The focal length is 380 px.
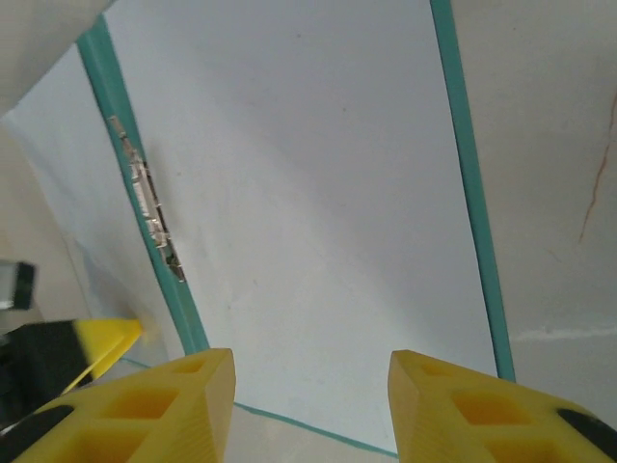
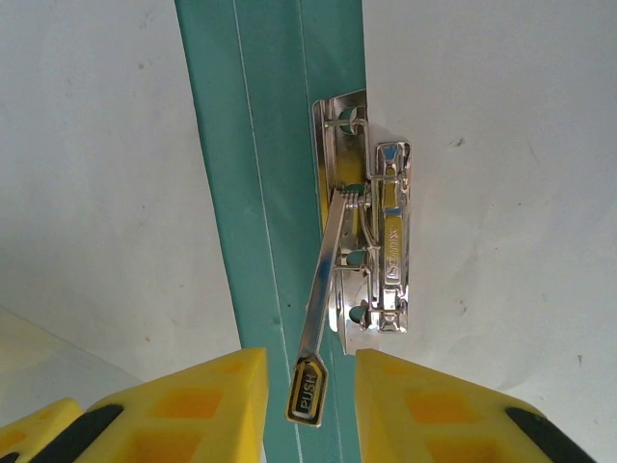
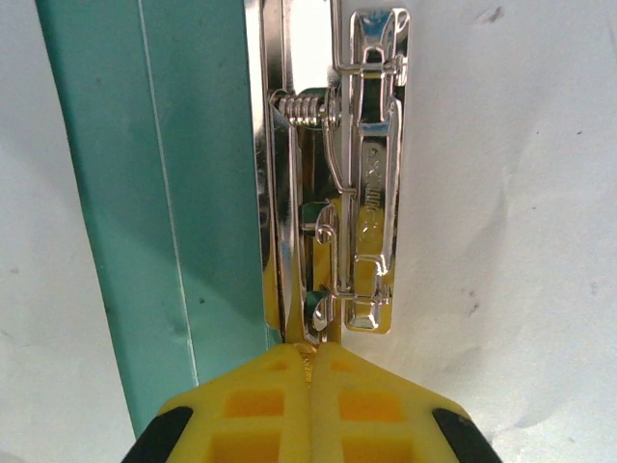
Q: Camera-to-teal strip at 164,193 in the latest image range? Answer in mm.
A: Approximately 81 mm
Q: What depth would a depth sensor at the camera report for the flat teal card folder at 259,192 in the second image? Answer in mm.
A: Approximately 135 mm
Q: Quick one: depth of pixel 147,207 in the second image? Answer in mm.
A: Approximately 145 mm
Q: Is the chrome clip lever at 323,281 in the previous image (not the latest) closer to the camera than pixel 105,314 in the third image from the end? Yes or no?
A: Yes
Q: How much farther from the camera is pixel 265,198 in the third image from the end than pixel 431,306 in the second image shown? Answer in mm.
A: 78 mm
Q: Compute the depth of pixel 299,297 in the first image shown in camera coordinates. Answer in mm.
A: Approximately 225 mm
